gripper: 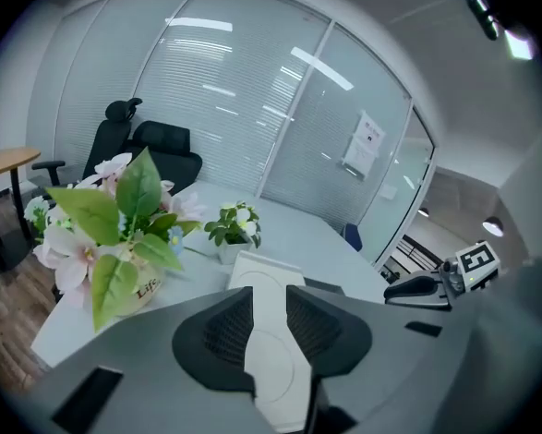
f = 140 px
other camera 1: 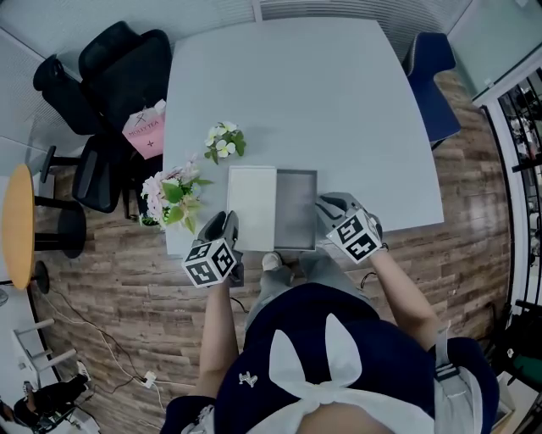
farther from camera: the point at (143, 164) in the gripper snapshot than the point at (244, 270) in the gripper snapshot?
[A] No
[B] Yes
[A] No
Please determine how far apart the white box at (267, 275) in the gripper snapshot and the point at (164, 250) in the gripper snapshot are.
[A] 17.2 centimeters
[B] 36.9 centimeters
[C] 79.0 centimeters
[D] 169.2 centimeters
[A] 17.2 centimeters
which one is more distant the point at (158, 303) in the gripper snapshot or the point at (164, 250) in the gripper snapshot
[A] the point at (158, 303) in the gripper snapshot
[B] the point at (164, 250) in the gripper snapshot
[A] the point at (158, 303) in the gripper snapshot
